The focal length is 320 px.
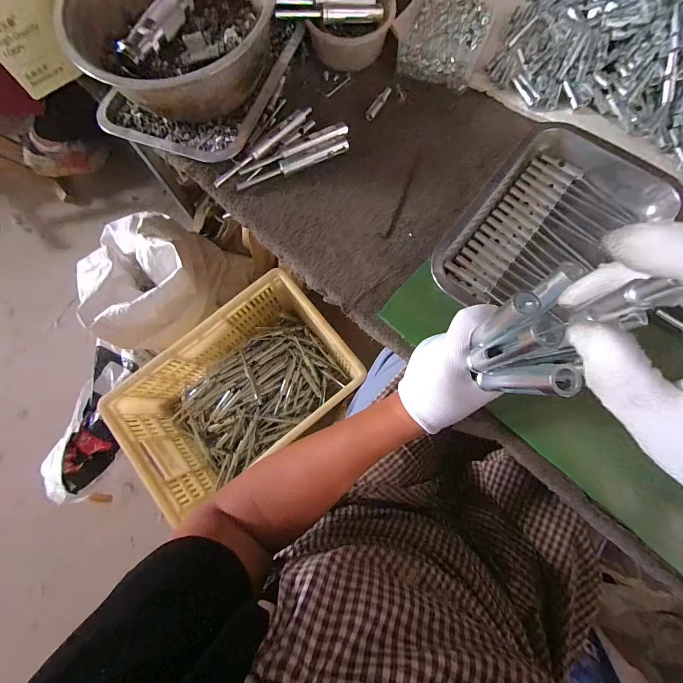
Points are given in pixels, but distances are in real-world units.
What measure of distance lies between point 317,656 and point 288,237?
14.40 inches

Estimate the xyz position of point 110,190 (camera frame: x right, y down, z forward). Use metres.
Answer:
(-0.780, -0.509, 1.089)

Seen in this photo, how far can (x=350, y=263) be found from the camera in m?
0.373

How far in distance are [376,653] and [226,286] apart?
2.730 feet

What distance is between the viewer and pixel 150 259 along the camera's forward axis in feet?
2.367

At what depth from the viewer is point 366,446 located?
11.98 inches

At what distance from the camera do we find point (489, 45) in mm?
433

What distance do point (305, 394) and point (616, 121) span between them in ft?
2.487

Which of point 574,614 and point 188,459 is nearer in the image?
point 574,614

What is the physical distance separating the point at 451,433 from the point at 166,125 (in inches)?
22.22

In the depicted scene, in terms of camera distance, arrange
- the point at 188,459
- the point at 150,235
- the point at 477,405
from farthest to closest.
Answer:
the point at 188,459, the point at 150,235, the point at 477,405

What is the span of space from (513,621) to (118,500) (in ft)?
3.124

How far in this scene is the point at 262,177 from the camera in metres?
0.392

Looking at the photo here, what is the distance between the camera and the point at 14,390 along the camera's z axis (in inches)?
36.05

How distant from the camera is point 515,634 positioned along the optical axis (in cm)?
35.3

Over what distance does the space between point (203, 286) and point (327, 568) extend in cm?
67.0

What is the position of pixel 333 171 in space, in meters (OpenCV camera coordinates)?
(-0.010, -0.209, 0.396)

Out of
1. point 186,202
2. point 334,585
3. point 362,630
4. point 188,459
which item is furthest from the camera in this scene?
point 186,202

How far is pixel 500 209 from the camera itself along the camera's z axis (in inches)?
14.64

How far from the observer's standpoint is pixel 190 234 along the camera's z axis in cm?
81.2

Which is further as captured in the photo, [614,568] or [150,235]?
[150,235]

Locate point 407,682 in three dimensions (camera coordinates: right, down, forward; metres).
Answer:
(0.039, 0.200, 0.189)
